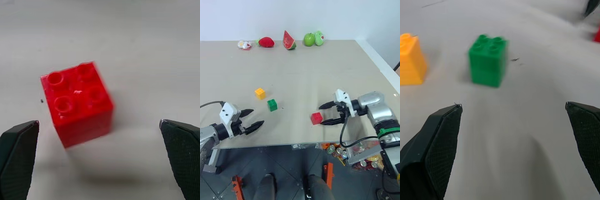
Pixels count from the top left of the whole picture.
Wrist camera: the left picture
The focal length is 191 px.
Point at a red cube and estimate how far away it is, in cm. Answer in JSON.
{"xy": [76, 103], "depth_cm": 9.4}
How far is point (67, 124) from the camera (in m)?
0.093
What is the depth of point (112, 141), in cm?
11.6
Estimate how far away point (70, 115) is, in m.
0.093
